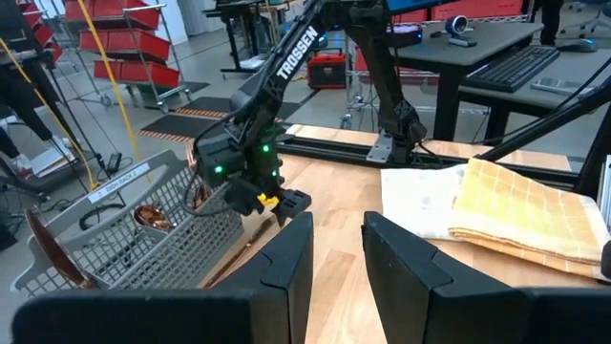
**Question:** I want to know how far the spot at pixel (145, 92) is from the camera. Reply in plain English.
**Answer:** It's roughly 388 centimeters from the lens.

**Question:** Estimate depth: the spot at pixel (179, 136). Reply in plain English.
**Answer:** Roughly 311 centimeters from the viewpoint.

**Question:** Roughly how far is the spot at pixel (186, 246) from the spot at pixel (562, 64) in the actual scene? Reply in plain English.
**Answer:** Roughly 131 centimeters.

